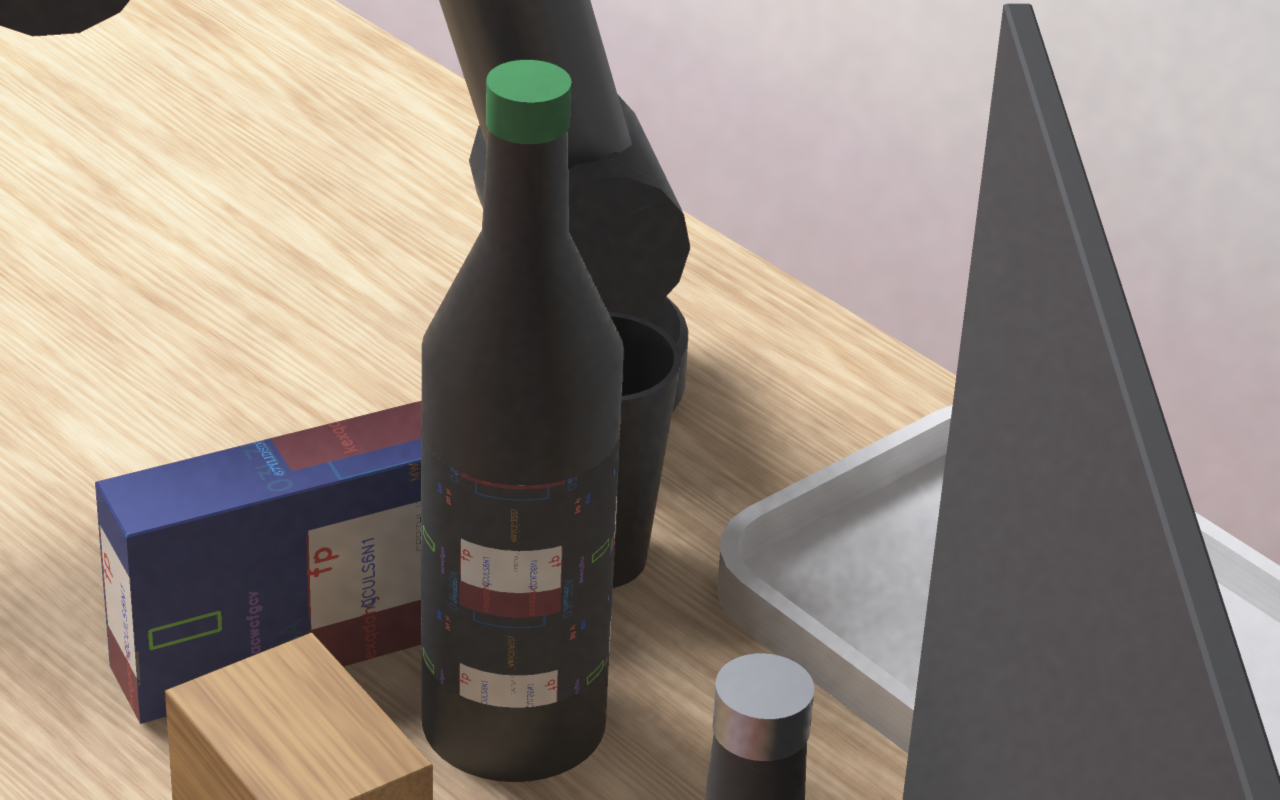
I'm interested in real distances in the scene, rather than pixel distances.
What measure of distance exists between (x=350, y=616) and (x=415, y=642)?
0.038 meters

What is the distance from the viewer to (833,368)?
1.452 metres

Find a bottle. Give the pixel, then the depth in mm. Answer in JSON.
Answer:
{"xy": [519, 464], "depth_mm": 1114}

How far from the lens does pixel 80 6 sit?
1198mm

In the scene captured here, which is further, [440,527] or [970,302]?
[440,527]

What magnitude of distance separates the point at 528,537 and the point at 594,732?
0.393 feet

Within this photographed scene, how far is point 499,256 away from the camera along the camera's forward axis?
1.089m

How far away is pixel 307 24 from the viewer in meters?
1.706

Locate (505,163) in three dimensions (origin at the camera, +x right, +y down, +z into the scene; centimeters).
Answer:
(-4.8, -8.4, 106.8)

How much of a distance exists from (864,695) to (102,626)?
1.060 ft

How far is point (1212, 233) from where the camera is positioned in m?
1.456

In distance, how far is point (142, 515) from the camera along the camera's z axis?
117.9 centimetres

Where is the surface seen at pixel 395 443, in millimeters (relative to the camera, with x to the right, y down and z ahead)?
(-99, 18, 1224)

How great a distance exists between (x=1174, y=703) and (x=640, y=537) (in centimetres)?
67.8

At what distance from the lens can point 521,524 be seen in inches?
44.53

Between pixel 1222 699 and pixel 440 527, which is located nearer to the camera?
pixel 1222 699

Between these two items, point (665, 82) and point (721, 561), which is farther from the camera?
point (665, 82)

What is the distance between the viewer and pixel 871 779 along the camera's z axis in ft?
3.997
